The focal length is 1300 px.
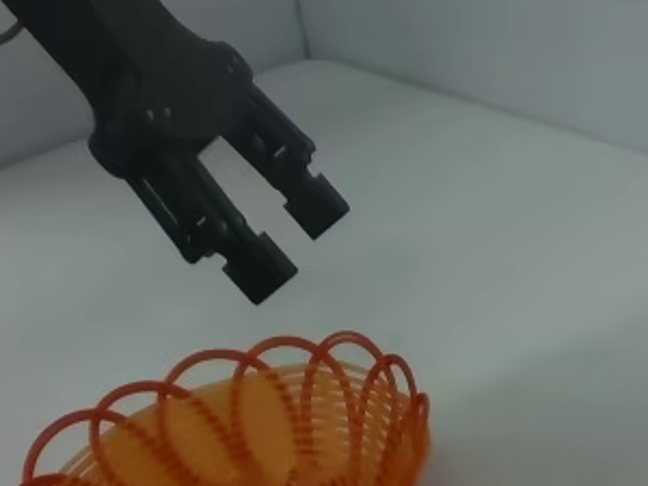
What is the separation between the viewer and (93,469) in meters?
0.486

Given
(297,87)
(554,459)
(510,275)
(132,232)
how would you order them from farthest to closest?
(297,87)
(132,232)
(510,275)
(554,459)

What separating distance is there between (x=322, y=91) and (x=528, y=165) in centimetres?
24.7

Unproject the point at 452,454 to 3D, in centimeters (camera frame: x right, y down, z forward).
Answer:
(4.9, 8.1, 49.4)

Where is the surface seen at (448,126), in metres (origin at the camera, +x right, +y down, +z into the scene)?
(0.078, -0.073, 0.823)

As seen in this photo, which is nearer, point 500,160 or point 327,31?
point 500,160

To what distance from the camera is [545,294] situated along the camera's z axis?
1.948ft

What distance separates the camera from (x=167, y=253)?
2.410ft

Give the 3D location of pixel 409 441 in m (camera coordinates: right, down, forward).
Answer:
(0.030, 0.069, 0.450)

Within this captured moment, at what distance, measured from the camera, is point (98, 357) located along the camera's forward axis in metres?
0.633

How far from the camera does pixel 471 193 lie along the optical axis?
71.8cm

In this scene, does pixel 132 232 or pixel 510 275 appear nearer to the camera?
pixel 510 275

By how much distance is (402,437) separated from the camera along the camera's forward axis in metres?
0.458

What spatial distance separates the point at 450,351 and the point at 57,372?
7.65 inches

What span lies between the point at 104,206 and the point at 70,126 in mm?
145

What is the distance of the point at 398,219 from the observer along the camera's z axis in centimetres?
70.9

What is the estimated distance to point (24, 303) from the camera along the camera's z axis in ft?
2.341

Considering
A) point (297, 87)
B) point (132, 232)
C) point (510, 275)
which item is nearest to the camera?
point (510, 275)

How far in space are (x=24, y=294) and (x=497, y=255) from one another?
0.866 ft

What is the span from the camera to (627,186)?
26.79 inches

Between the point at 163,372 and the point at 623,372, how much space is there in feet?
0.696

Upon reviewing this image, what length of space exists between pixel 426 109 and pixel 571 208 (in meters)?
0.209
